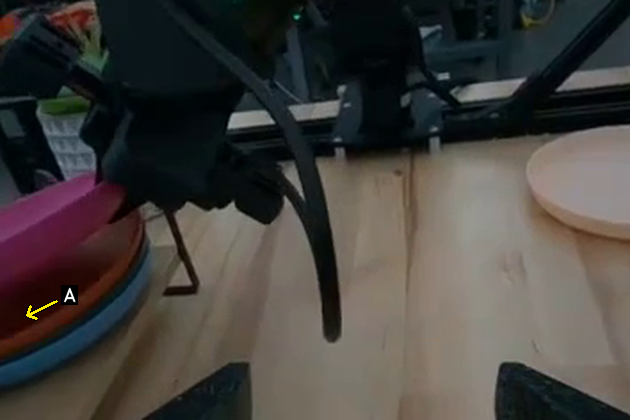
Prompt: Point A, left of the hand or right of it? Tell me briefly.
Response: Looks like left.

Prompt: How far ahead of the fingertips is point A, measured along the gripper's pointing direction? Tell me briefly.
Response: About 228 mm, forward only.

